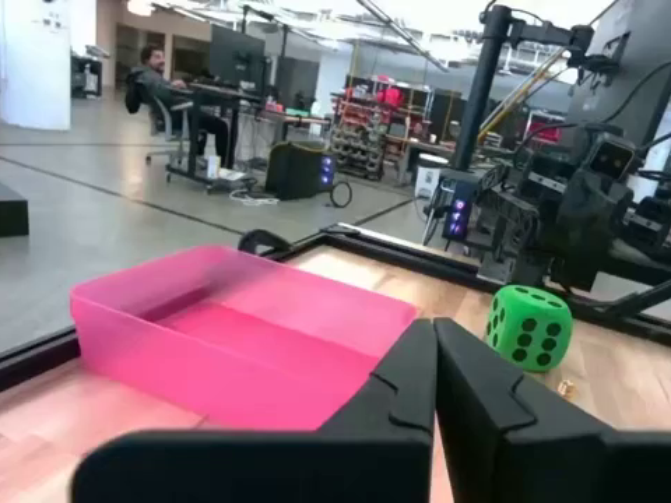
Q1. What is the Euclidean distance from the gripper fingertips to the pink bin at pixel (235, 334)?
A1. Roughly 39.9 centimeters.

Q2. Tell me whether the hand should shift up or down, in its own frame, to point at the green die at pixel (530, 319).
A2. Down.

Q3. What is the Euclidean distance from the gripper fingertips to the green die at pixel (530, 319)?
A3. Roughly 41.7 centimeters.

